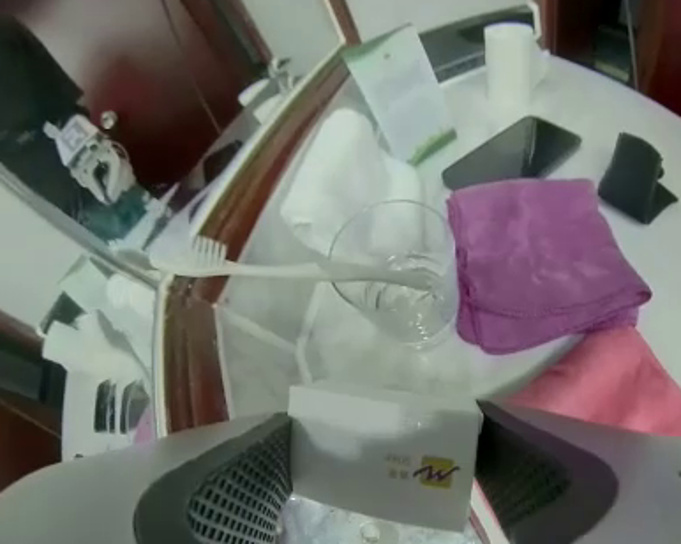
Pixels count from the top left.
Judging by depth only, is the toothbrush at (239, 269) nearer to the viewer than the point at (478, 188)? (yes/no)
Yes
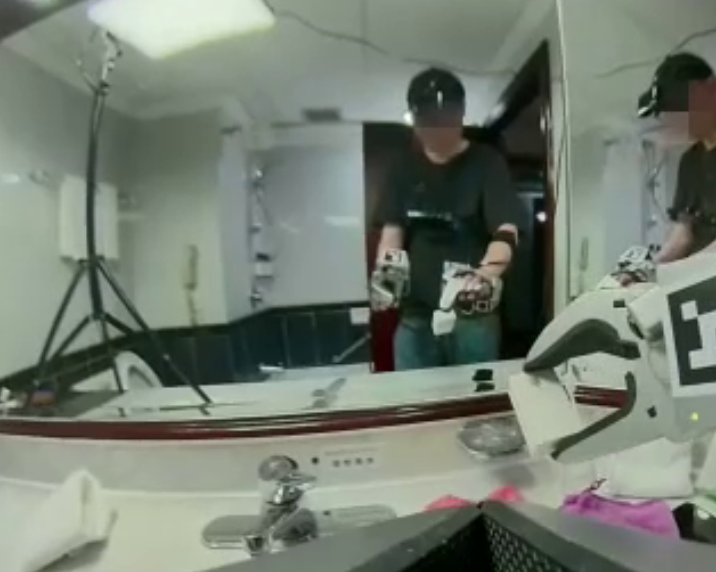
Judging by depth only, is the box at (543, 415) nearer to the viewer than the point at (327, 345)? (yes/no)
Yes
